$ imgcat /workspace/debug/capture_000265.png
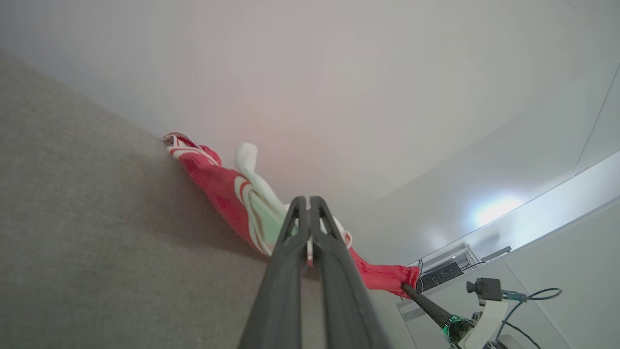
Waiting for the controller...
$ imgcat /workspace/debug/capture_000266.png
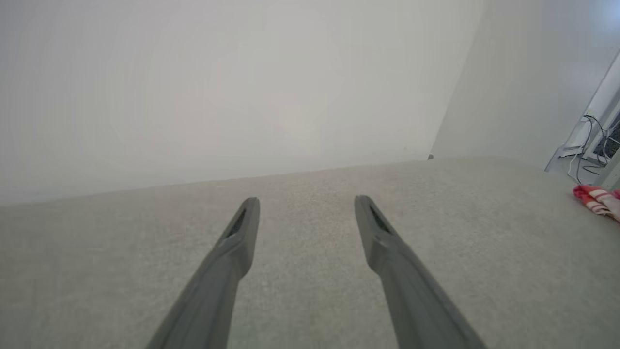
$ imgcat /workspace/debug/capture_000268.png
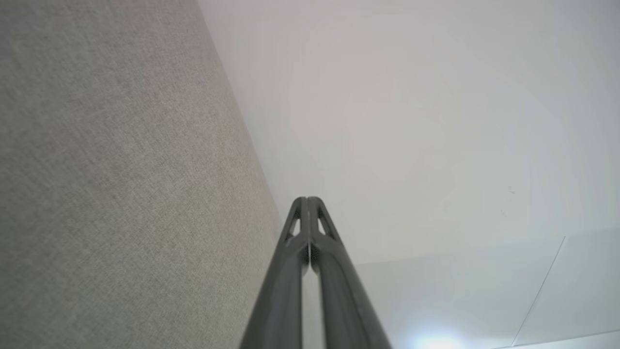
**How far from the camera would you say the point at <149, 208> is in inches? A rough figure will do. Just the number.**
7

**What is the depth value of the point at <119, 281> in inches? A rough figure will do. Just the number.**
6

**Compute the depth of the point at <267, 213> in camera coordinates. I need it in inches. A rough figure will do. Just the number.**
17

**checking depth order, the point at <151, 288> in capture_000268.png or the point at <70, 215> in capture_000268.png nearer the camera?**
point at <70, 215> in capture_000268.png

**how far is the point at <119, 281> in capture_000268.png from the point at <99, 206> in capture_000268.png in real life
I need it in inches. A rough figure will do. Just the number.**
2

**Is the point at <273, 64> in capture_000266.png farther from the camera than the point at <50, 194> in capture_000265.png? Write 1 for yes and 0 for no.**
1

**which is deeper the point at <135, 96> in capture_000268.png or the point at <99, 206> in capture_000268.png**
point at <135, 96> in capture_000268.png

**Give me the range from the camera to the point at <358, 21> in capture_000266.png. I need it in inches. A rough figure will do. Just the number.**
18

